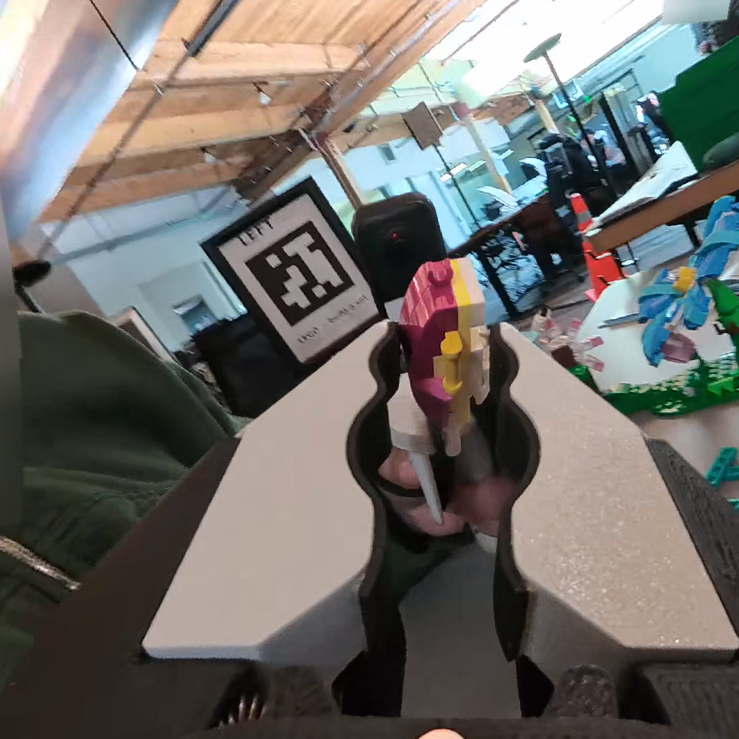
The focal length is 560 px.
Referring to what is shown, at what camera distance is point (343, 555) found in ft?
0.247

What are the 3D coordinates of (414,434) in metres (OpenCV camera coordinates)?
(0.015, 0.020, 0.169)

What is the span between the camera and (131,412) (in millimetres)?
400

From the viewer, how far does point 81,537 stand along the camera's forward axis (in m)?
0.305

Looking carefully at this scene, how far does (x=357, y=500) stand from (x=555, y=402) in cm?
4.2

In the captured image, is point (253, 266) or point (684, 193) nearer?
point (684, 193)

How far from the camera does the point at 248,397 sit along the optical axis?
237.8cm

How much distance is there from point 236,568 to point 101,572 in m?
0.017

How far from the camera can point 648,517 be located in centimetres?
7.5

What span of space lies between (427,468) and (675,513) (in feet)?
0.410

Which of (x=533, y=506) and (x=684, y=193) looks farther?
(x=684, y=193)

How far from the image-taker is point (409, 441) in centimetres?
17.2

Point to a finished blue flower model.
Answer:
(660, 306)

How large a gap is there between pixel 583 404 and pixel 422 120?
16.259 feet

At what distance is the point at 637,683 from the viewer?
58mm

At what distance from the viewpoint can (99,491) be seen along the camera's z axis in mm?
326

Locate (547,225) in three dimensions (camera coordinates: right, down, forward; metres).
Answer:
(1.551, -1.231, 4.664)
